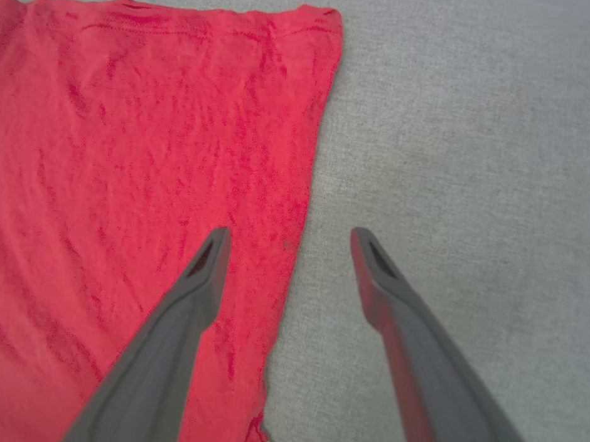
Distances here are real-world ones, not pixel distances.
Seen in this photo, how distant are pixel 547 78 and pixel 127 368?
0.29 metres

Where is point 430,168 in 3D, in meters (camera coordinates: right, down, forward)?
(0.088, -0.034, 0.200)

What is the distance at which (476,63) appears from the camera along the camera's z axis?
0.21 m

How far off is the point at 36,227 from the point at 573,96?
0.39m

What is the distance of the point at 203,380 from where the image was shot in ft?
0.65

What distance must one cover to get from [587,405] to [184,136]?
0.31m

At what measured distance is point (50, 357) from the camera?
0.20 meters

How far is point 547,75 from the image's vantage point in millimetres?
208

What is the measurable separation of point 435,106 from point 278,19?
0.419 feet

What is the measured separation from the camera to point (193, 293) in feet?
0.26

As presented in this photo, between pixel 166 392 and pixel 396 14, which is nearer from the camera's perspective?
pixel 166 392

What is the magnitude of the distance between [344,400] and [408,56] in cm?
23.4

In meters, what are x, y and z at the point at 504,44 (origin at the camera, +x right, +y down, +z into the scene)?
(0.148, -0.125, 0.213)

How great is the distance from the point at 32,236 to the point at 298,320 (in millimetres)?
200

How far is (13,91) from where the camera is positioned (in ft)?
0.73

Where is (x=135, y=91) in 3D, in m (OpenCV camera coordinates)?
(-0.116, -0.095, 0.215)

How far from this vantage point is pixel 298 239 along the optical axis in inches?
7.80

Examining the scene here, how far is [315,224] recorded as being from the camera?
0.655 feet

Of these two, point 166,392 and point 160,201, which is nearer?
point 166,392

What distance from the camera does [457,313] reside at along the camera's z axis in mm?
192
